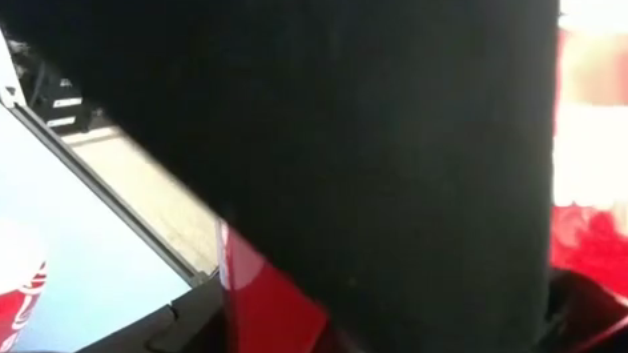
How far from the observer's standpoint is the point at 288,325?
0.064 meters

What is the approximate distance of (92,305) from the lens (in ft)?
1.418

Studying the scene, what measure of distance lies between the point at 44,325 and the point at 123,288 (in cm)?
7.8

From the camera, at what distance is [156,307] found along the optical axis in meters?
0.467

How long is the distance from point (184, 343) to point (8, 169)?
1.686ft

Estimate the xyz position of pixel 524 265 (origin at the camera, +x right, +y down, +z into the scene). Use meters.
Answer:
(0.027, 0.012, 0.053)

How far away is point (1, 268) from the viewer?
257 millimetres

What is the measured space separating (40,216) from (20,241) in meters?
0.221

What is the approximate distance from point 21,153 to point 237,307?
0.534 m

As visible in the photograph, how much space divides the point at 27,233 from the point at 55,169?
0.863 ft

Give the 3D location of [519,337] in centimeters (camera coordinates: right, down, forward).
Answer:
(2.9, 2.3, 5.8)

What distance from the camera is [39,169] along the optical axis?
50.3 centimetres

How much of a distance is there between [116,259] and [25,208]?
98 millimetres

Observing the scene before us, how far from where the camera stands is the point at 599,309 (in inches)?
2.42

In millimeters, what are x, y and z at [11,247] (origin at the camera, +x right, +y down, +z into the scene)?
(-175, 42, 268)

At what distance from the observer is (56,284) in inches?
16.85

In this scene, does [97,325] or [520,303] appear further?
[97,325]

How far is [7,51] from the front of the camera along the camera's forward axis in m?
0.514

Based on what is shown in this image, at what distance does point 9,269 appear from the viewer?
25.9cm
